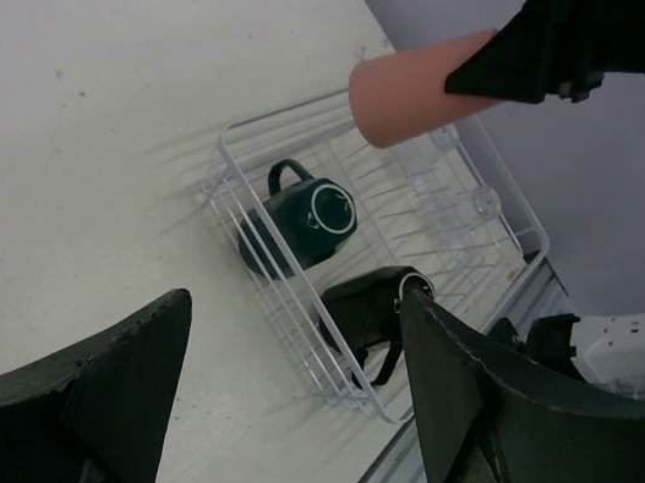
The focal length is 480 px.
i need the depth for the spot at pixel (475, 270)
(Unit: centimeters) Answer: 74.6 centimeters
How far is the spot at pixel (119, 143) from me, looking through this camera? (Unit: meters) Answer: 0.476 meters
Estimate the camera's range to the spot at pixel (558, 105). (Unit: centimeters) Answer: 74.7 centimeters
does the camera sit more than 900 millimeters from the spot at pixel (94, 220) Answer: Nope
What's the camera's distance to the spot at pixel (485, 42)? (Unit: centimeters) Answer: 37.0 centimeters
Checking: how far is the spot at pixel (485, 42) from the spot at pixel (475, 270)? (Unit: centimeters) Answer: 44.1 centimeters
